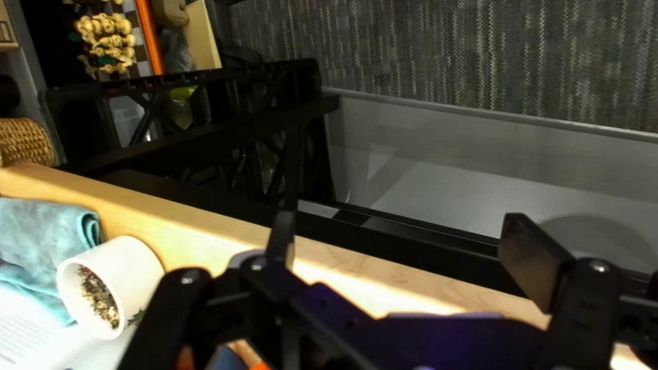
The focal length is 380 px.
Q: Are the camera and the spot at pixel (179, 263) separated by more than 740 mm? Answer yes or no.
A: no
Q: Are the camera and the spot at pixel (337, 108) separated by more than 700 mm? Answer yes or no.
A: yes
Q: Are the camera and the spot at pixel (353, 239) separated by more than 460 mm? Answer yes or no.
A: no
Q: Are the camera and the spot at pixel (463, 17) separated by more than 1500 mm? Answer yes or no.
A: no
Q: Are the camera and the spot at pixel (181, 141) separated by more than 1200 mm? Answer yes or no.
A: no
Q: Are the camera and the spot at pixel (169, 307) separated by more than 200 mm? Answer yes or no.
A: no
